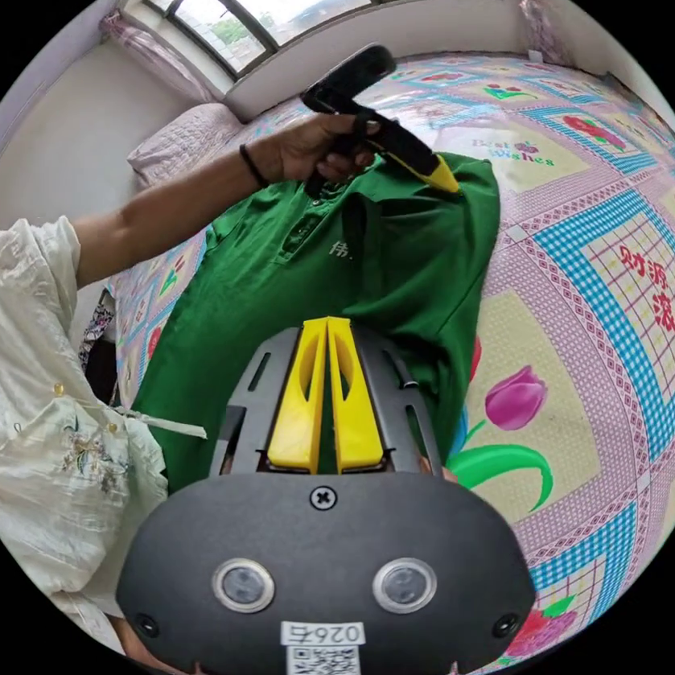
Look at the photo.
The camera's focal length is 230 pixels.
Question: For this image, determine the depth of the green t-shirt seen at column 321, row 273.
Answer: 29.1 cm

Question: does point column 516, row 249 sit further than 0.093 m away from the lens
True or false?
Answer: True

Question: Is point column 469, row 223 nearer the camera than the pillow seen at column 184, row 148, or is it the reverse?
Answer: Point column 469, row 223

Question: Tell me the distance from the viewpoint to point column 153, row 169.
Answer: 117.4 cm

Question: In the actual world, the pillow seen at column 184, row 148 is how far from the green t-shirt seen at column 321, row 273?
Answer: 216.9 cm

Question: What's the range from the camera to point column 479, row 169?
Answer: 21.4 cm

